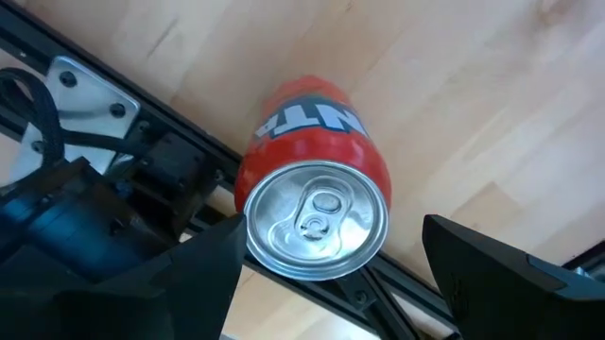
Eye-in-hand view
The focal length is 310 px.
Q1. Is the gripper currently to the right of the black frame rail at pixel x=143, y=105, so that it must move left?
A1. Yes.

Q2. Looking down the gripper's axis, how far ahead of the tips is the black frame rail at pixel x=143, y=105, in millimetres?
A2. 99

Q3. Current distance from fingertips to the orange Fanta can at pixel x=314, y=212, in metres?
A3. 0.009

